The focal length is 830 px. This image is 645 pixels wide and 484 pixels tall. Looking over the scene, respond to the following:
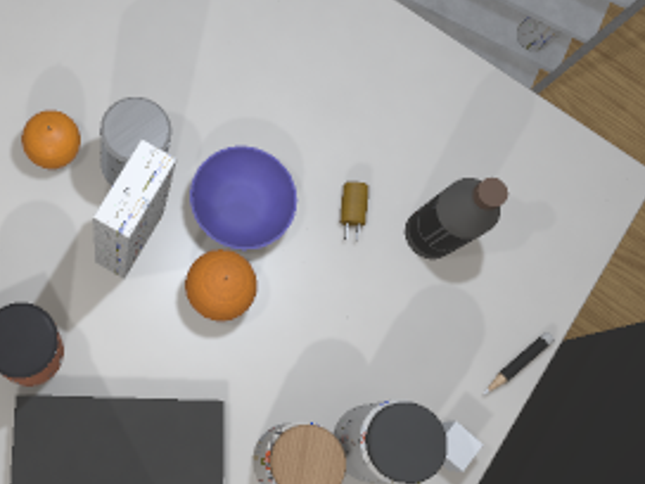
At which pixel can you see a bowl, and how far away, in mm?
(243, 198), 959 mm

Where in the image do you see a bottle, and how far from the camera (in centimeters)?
(456, 217), 88.8 centimeters

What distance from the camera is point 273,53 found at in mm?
1018

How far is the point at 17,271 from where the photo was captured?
2.875 ft

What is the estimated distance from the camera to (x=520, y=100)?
108.2 cm

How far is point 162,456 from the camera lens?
33.28 inches

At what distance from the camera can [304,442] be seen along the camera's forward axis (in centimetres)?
81.6

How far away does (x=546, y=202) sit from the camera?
1056mm

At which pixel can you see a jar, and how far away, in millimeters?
(299, 461), 811 millimeters

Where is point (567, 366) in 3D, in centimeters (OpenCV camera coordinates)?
(42.2, 22.3, 157.7)

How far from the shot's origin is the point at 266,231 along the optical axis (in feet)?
3.107

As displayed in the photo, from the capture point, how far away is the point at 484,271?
39.95 inches
